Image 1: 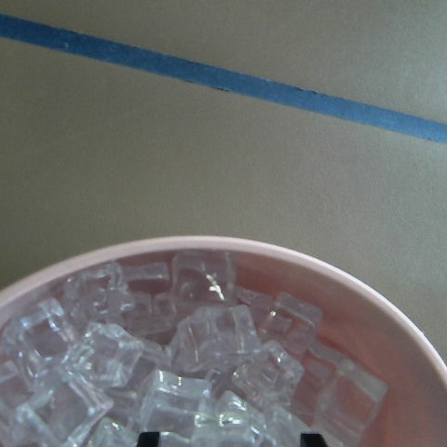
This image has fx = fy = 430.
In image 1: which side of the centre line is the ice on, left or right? left
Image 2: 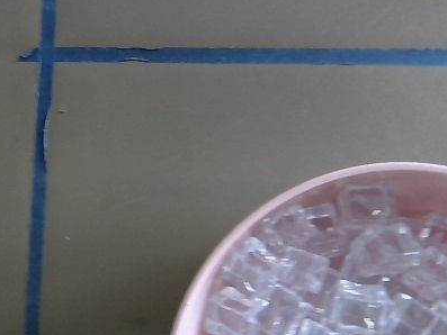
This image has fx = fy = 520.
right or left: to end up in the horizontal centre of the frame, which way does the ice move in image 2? left
